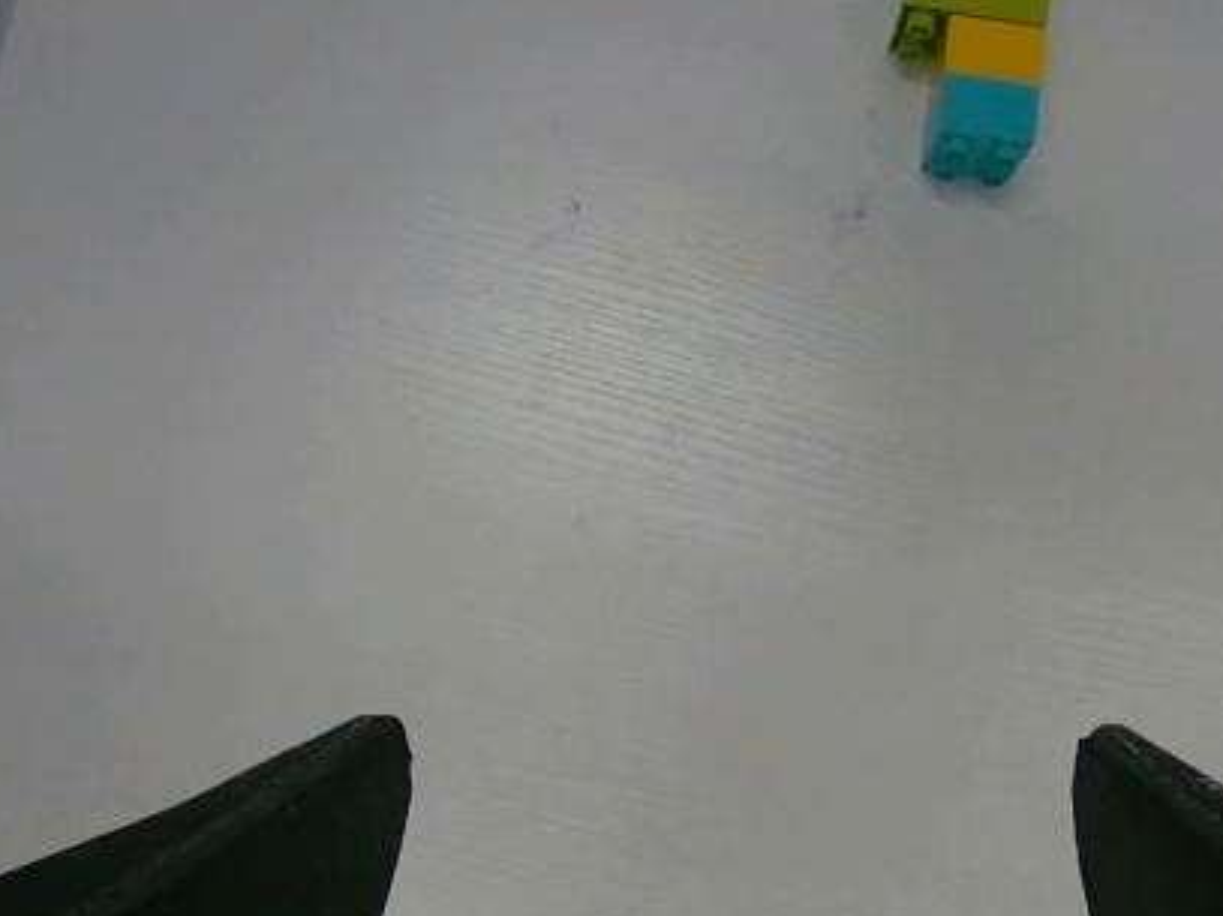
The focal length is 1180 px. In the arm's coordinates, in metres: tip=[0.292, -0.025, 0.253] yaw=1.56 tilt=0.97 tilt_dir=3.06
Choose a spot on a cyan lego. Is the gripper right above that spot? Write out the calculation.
Cyan lego: at (984, 121)
Where the gripper would land: (684, 726)
Gap right in the picture ≈ 0.091 m
Gap up in the picture ≈ 0.191 m
Picture right, in the arm's axes = (cos(yaw), sin(yaw)) = (cos(1.56), sin(1.56)) = (0.011, 1.000)
Picture up, in the arm's axes = (-sin(yaw), cos(yaw)) = (-1.000, 0.011)
Move = gap right × picture right + gap up × picture up = 0.091 × (0.011, 1.000) + 0.191 × (-1.000, 0.011) = (-0.190, 0.093) m
New position = tip + move = (0.292, -0.025) + (-0.190, 0.093) = (0.102, 0.068) m
Length of the move = √((-0.190)² + 0.093²) = 0.212 m
Lined up (within 0.02 m)? 0.212 ≥ 0.02, so no
